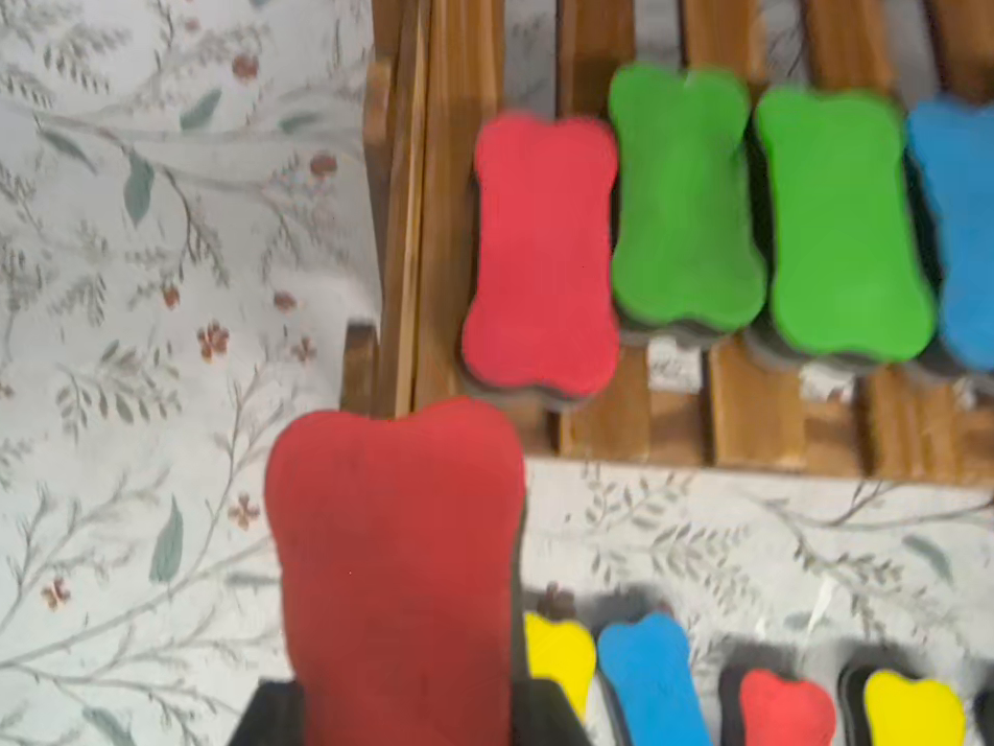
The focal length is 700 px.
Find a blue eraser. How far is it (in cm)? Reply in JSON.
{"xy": [646, 656], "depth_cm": 28.5}
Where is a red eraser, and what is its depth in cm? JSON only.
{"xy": [542, 339], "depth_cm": 17.1}
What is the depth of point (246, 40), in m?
0.400
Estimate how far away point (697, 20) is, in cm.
22.2
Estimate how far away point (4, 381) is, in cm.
33.9
